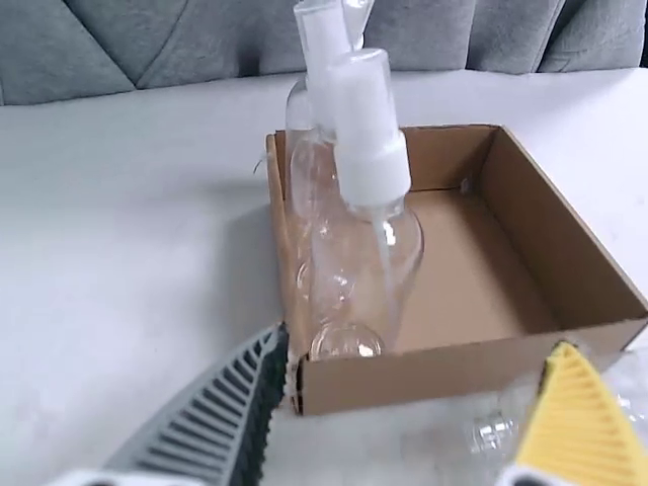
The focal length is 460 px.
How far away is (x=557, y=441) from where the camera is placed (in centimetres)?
7.8

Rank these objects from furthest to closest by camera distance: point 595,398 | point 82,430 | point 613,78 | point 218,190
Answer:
point 613,78 → point 218,190 → point 82,430 → point 595,398

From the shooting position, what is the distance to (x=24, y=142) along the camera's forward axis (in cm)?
32.8

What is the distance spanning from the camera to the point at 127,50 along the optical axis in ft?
1.19

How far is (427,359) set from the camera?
0.18 metres

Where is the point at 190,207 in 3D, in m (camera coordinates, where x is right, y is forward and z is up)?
(-0.087, 0.294, 0.024)

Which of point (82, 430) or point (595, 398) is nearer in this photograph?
point (595, 398)

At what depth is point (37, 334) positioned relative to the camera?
0.739ft

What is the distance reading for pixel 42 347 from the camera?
0.724ft

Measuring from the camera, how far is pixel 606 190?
331 mm

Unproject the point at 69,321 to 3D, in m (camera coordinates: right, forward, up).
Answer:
(-0.129, 0.231, -0.039)

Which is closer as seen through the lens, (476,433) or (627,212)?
(476,433)

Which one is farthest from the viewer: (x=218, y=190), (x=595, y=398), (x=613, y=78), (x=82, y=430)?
(x=613, y=78)

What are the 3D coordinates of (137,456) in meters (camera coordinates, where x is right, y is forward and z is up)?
(-0.032, 0.079, -0.036)

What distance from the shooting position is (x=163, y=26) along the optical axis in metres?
0.36

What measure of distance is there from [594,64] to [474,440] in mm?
424

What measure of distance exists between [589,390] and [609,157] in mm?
335

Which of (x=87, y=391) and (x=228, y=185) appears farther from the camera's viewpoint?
(x=228, y=185)

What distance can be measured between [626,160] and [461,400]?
26.5 centimetres

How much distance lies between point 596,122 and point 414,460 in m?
0.34

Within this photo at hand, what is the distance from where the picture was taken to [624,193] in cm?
33.1

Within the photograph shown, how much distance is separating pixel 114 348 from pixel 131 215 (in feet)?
0.31
